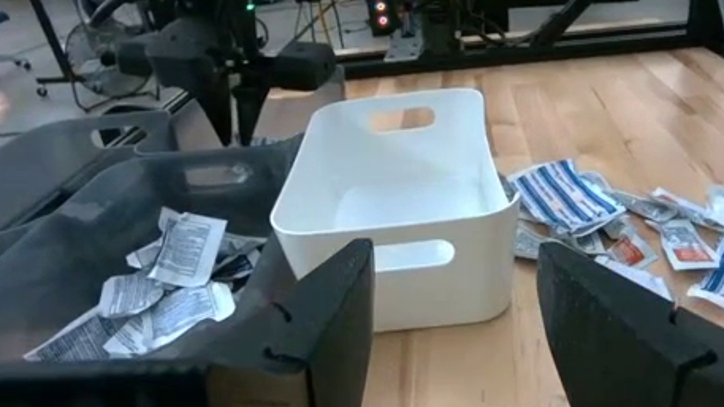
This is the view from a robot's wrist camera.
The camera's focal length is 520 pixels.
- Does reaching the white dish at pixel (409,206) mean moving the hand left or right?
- Left
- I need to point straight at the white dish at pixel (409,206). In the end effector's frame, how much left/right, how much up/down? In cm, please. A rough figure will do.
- Left by 1 centimetre, then down by 12 centimetres
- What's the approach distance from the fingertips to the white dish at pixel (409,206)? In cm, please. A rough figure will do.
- Around 30 centimetres
